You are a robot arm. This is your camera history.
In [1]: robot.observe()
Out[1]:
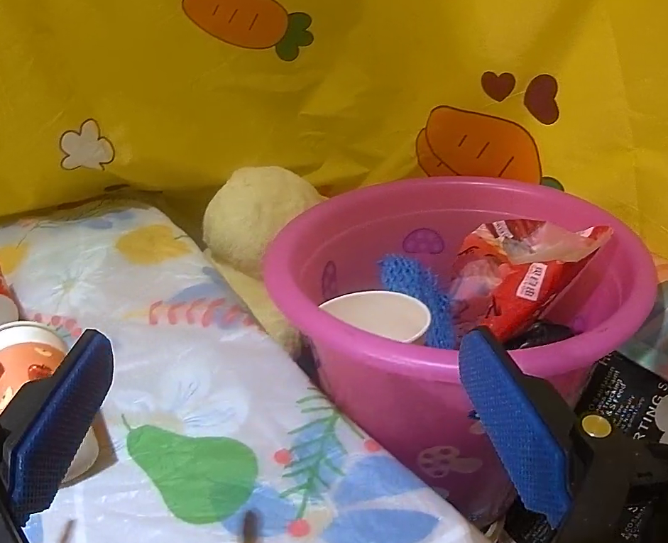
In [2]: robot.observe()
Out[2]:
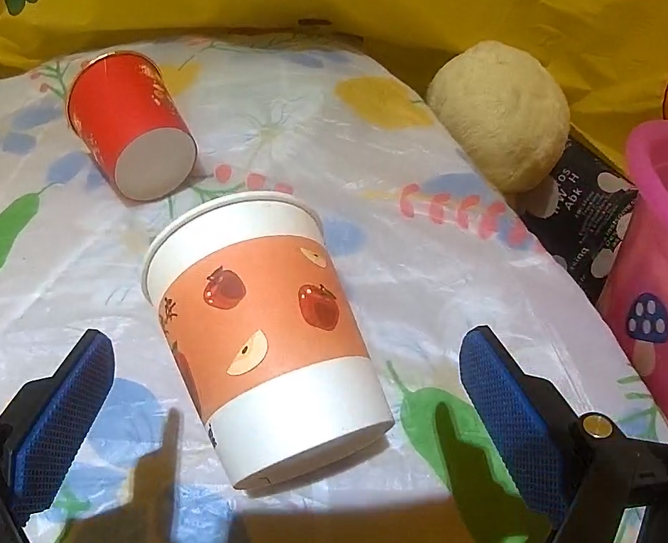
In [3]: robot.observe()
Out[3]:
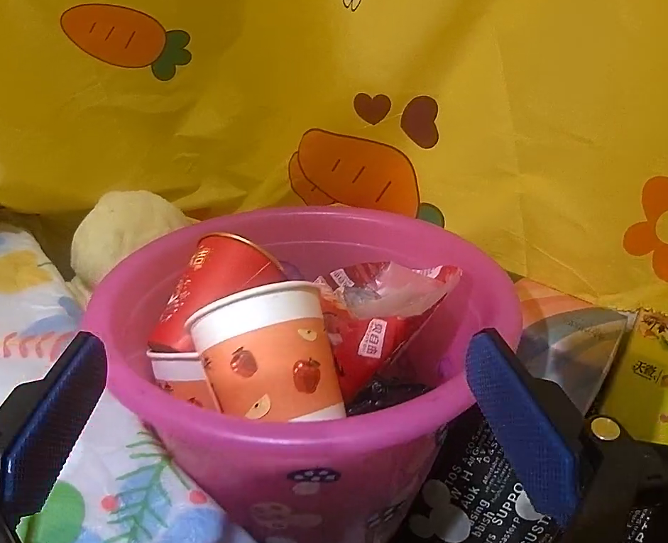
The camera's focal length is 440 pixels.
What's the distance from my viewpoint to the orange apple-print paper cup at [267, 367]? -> 18.7 cm
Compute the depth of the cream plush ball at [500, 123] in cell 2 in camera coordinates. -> 33.4 cm
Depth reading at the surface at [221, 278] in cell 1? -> 38.7 cm
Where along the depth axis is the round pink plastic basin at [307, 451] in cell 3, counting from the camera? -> 14.4 cm
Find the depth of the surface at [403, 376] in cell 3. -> 25.5 cm
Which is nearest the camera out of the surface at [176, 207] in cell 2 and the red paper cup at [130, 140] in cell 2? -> The red paper cup at [130, 140] in cell 2
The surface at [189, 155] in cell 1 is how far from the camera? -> 50.3 cm
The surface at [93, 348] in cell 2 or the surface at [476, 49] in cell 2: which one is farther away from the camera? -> The surface at [476, 49] in cell 2
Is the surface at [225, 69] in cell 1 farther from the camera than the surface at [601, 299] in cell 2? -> Yes
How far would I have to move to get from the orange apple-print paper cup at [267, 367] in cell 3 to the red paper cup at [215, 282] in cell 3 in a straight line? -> 9.3 cm
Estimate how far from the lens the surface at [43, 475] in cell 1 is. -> 6.7 cm
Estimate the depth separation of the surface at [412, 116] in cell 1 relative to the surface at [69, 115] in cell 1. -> 14.0 cm
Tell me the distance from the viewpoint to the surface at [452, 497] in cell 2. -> 14.2 cm
